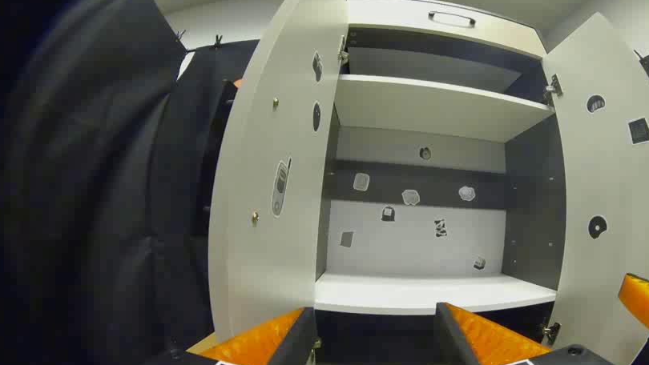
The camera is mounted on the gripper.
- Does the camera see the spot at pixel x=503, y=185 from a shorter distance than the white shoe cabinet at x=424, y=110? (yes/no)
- No.
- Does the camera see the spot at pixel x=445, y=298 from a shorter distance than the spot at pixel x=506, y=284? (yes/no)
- Yes.
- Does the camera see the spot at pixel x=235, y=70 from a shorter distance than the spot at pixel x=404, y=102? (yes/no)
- No.
